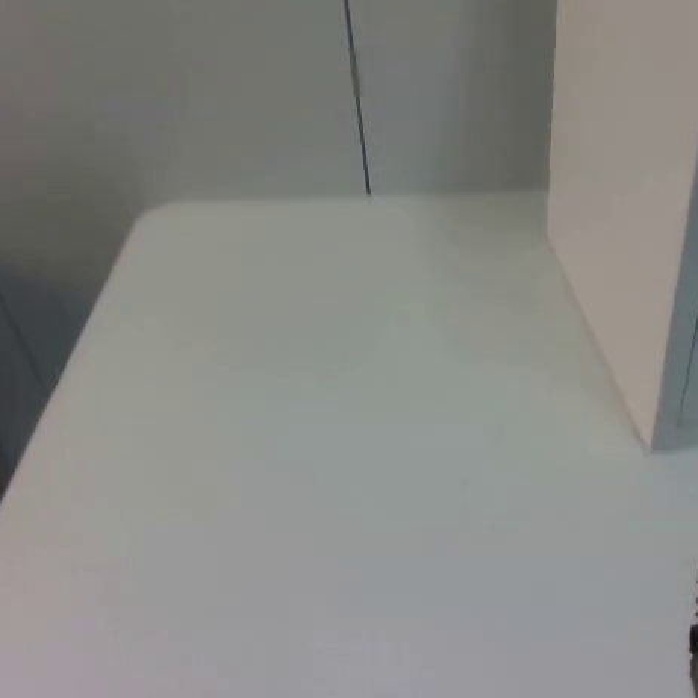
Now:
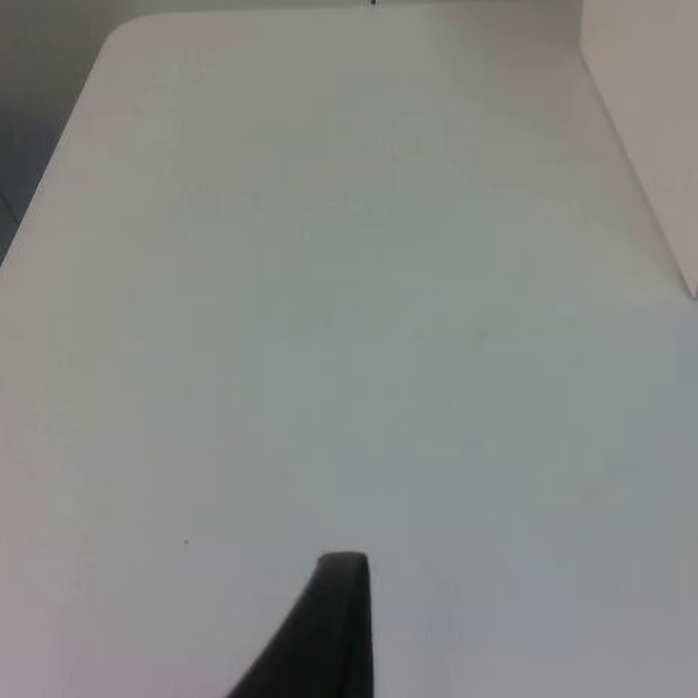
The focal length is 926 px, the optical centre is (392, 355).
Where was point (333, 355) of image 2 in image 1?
[335, 504]
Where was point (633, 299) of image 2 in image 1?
[596, 453]
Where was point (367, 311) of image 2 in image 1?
[364, 464]
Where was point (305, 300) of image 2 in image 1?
[310, 455]
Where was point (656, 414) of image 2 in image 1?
[618, 555]
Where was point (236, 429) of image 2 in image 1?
[250, 572]
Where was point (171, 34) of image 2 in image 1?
[192, 221]
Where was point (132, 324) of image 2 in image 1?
[157, 479]
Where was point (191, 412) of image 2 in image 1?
[210, 557]
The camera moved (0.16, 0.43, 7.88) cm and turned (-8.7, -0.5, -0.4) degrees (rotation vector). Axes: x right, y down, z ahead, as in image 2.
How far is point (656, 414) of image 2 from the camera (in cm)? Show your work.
Same point in image 1: (618, 555)
Lens distortion: small
Corrected for the turn = (618, 555) rotated by (8.7, 0.5, 0.4) degrees = (621, 413)
Shift in x = 621 − 656 = -35 px
Pixels from centre = 621 − 392 = 229 px
Depth = (focal length × move right − pixels from centre × move ahead) / shift = (926 × 0.16 − 229 × 7.88) / (-35) = (148.16 − 1804.52) / (-35) = -1656.36 / (-35) = 47.3 cm
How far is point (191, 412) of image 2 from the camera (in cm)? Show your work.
Same point in image 1: (210, 557)
Lens distortion: small
Corrected for the turn = (210, 557) rotated by (8.7, 0.5, 0.4) degrees = (221, 412)
Shift in x = 221 − 191 = 30 px
Pixels from centre = 221 − 392 = -171 px
Depth = (focal length × move right − pixels from centre × move ahead) / shift = (926 × 0.16 − (-171) × 7.88) / 30 = (148.16 − (-1347.48)) / 30 = 1495.64 / 30 = 49.9 cm
